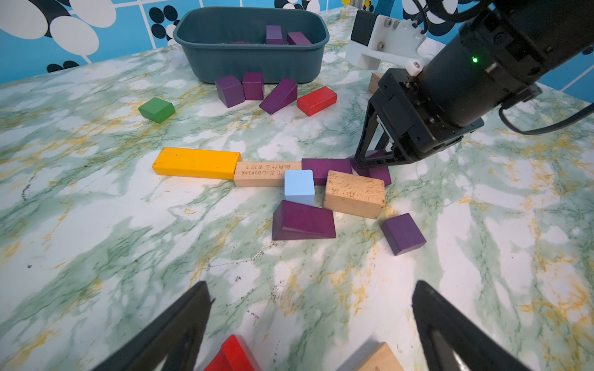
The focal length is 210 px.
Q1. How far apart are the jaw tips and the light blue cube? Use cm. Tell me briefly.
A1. 11.9 centimetres in a straight line.

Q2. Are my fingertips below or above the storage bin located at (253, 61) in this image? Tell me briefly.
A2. In the image, the fingertips are below the storage bin located at (253, 61).

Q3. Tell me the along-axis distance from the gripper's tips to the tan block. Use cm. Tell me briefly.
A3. 11.7 centimetres more.

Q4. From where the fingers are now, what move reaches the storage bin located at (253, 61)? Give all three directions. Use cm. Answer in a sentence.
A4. Go 8.3 centimetres to the left, 8.8 centimetres up and 30.2 centimetres forward.

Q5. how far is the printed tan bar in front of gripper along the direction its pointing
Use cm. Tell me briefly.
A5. 14.7 centimetres along the approach axis.

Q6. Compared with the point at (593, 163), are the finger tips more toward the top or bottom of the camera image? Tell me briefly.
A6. The finger tips are nearer the bottom of the camera image than the point at (593, 163).

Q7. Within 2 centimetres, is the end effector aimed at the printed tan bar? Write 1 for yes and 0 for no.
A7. 0

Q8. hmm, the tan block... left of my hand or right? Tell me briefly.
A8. My answer: right.

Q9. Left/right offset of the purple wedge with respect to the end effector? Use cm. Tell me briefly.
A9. Estimate: 0.4 centimetres to the left.

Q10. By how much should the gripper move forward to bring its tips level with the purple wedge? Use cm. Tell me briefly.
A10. Approximately 9.6 centimetres.

